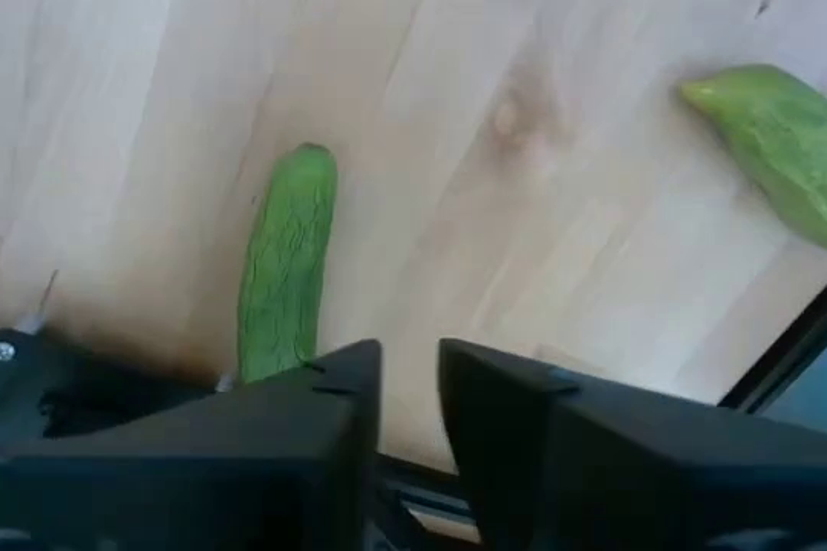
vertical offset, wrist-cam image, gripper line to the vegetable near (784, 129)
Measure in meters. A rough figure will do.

Up 0.04 m.

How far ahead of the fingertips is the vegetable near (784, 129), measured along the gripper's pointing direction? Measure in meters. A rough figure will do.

0.13 m.

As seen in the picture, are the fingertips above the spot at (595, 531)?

Yes.

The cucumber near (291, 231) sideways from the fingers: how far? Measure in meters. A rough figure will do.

Left 0.04 m.

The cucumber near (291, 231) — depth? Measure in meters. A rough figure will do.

0.21 m.

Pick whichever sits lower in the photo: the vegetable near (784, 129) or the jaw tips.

The jaw tips.

